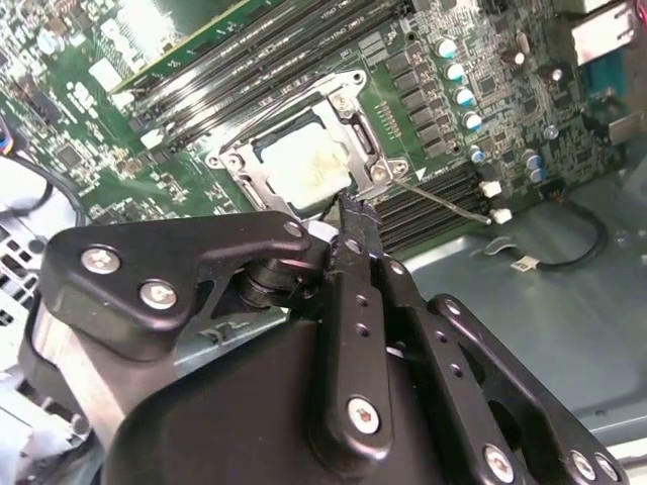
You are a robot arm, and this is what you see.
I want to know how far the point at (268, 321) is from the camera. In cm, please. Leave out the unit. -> 30
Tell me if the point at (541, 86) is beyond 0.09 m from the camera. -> Yes
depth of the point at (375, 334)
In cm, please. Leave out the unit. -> 8
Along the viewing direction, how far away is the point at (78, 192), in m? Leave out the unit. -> 0.25
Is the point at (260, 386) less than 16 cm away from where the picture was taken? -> Yes
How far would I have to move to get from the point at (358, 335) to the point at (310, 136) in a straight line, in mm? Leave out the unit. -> 158
